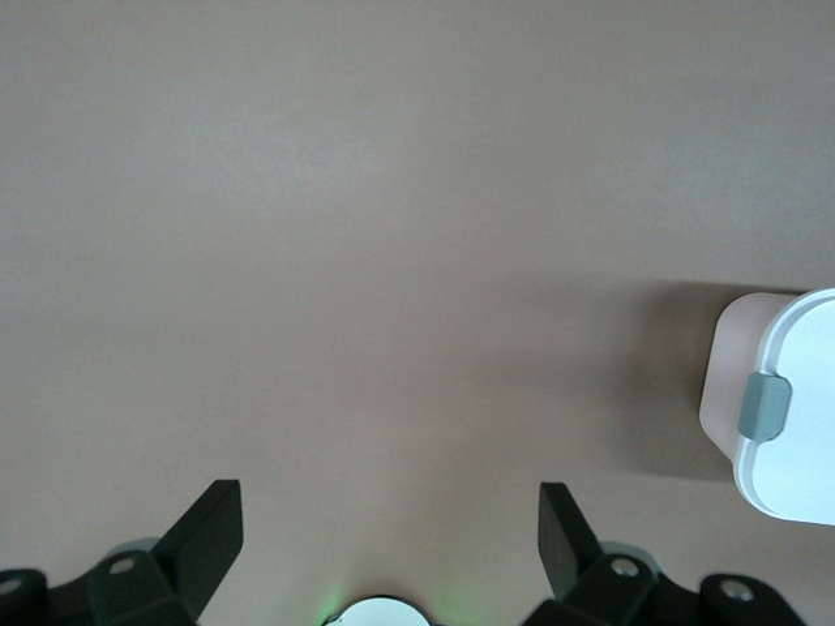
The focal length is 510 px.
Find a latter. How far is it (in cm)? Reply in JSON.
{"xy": [763, 404], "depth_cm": 47.3}
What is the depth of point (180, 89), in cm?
58.8
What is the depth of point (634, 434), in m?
0.649
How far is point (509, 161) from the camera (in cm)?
58.9
